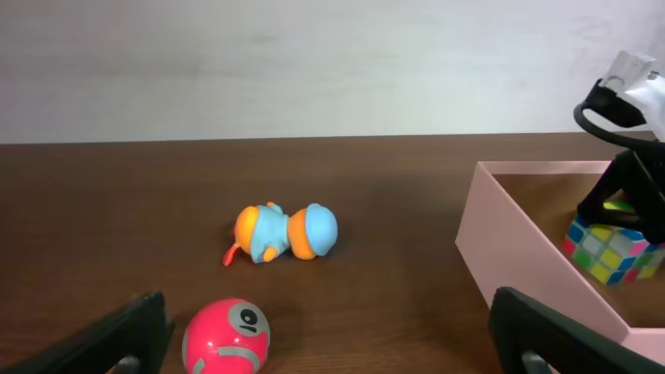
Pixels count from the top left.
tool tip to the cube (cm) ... 33
